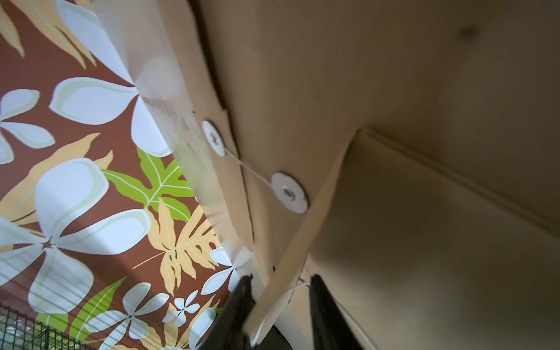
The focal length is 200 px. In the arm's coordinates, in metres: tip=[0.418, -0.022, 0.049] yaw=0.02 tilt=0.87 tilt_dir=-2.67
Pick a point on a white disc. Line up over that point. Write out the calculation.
White disc: at (211, 131)
Where the gripper would land: (312, 251)
Gap right in the image: about -0.088 m
Gap up in the image: about 0.029 m
Image right, in the arm's axes = (cos(yaw), sin(yaw)) = (cos(0.02), sin(0.02)) = (1.000, 0.020)
Image up, in the arm's axes = (-sin(yaw), cos(yaw)) = (-0.020, 1.000)
Move = gap right * image right + gap up * image up = -0.088 * (1.000, 0.020) + 0.029 * (-0.020, 1.000) = (-0.089, 0.027) m
Goal = tip + move = (0.418, -0.022) + (-0.089, 0.027) = (0.329, 0.005) m
Length of the move = sqrt((-0.089)^2 + 0.027^2) = 0.093 m
Lined up before moving (within 0.02 m)? 0.093 >= 0.02, so no
